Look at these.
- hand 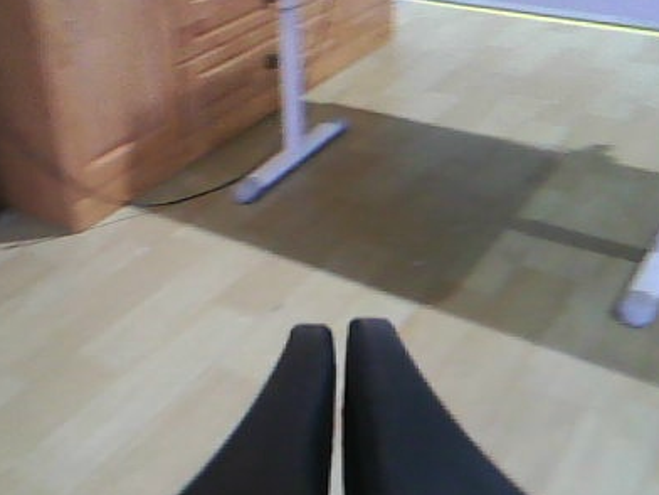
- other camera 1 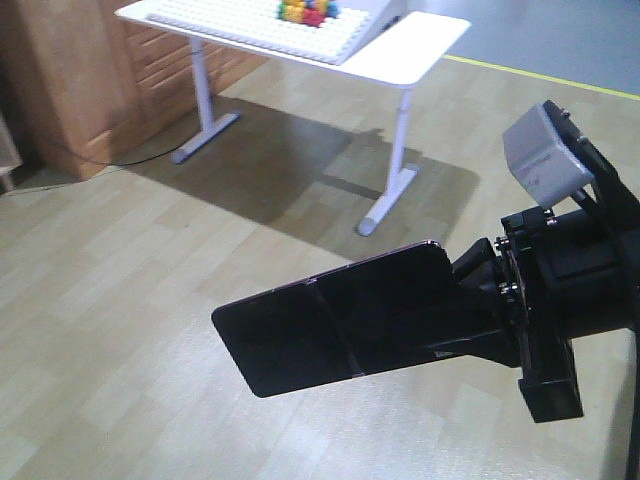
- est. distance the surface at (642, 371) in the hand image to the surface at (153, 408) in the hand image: 0.86 meters.
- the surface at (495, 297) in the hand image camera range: 1.69 meters.
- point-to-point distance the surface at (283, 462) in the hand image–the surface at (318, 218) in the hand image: 1.88 meters.
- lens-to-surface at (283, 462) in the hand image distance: 0.08 meters.
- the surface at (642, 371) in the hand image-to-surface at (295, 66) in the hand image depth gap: 0.55 meters.
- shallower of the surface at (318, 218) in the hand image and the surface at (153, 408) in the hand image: The surface at (153, 408) in the hand image.
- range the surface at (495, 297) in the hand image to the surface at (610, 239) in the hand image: 0.35 meters.
